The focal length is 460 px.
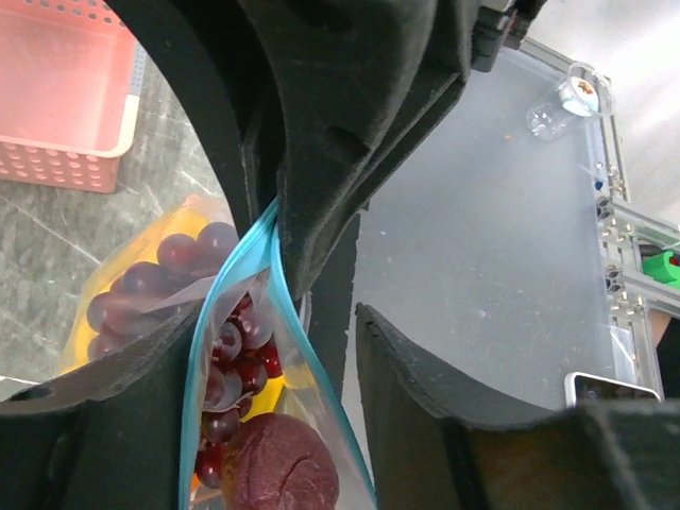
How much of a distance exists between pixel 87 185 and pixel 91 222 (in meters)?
0.034

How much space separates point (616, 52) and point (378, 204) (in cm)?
71.5

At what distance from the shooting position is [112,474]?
63 mm

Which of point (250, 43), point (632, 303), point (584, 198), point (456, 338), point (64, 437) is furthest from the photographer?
point (584, 198)

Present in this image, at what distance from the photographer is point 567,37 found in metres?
0.908

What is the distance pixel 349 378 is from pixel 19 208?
1.128 ft

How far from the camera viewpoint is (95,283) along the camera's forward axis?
37.6 centimetres

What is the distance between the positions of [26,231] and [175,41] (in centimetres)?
39.7

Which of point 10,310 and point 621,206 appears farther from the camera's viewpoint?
point 621,206

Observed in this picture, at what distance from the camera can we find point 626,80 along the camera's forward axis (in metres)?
0.998

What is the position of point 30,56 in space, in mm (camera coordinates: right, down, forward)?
(-311, -200, 434)

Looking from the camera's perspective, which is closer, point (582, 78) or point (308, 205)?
point (308, 205)

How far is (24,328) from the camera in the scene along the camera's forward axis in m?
0.354

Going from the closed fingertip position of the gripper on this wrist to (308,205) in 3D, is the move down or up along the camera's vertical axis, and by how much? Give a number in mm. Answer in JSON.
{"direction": "up", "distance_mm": 29}

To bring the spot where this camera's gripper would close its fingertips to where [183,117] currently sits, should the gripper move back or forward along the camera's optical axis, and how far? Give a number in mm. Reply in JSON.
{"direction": "forward", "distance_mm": 336}

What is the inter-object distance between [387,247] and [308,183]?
45.0cm

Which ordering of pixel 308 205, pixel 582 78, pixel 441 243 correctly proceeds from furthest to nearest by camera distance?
pixel 582 78
pixel 441 243
pixel 308 205

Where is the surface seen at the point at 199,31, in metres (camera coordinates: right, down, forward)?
(-0.021, -0.033, 0.066)

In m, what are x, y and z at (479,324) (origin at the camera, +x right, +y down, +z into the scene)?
(0.164, 0.082, 0.554)

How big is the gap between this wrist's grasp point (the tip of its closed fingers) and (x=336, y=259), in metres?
0.351

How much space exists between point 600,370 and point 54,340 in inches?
24.86

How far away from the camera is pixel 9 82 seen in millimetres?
416

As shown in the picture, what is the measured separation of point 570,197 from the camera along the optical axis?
717mm

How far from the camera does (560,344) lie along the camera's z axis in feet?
1.971

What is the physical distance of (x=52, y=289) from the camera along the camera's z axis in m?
0.373

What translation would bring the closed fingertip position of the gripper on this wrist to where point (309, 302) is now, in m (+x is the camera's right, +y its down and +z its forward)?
(-0.013, 0.030, 0.317)

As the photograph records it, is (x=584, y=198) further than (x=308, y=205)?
Yes
